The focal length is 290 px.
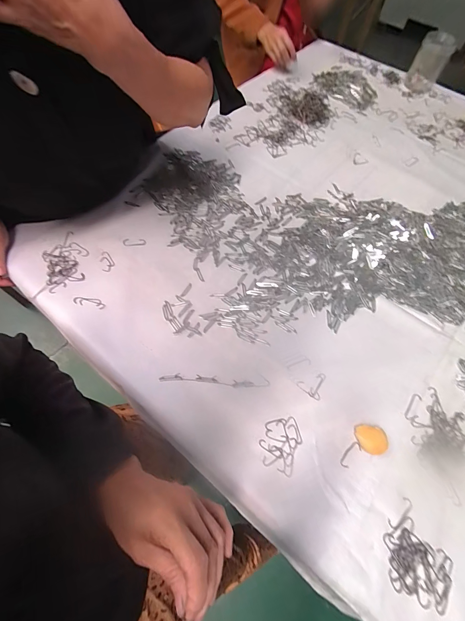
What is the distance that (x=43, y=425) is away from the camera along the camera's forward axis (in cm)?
27.1

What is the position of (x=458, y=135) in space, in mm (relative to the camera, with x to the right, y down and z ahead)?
(619, -480, 798)

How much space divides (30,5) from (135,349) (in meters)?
0.39

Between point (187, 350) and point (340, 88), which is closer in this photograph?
point (187, 350)

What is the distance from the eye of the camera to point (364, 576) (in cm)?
35.8

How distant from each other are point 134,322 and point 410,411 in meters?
0.47

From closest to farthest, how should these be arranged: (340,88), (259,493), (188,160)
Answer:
(259,493)
(188,160)
(340,88)

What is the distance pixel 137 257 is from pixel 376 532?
57.2cm

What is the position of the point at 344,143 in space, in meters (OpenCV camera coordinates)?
(0.287, -0.430, 0.747)

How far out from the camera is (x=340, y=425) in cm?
43.9

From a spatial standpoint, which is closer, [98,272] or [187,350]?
[187,350]

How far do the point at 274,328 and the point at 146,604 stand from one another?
413 millimetres

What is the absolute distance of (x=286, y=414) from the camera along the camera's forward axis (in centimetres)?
44.1

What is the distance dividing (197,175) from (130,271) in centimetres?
28.5

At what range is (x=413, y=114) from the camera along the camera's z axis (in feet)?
2.72

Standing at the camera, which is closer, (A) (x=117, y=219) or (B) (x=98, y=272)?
(B) (x=98, y=272)

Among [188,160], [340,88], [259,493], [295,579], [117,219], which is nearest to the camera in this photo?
[259,493]

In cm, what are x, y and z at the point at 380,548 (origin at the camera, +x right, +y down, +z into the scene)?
(19.1, 30.9, 37.3)

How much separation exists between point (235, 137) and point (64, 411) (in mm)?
716

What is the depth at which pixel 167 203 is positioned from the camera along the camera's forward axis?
617 millimetres

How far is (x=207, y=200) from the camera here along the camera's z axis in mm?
630

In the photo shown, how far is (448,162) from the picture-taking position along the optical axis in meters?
0.74

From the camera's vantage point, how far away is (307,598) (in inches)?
39.31
